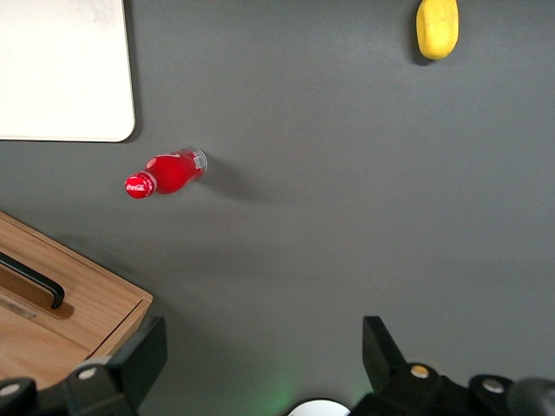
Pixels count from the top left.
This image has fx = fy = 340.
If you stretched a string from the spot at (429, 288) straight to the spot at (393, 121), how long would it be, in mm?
approx 293 mm
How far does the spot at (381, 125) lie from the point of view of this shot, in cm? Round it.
50 cm or so.
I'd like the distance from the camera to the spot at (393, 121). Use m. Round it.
Depth: 0.50 m.
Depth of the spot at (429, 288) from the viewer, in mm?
It's roughly 576 mm from the lens.
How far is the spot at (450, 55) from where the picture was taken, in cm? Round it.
Roughly 47 cm.
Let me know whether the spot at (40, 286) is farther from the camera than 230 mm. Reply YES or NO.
YES
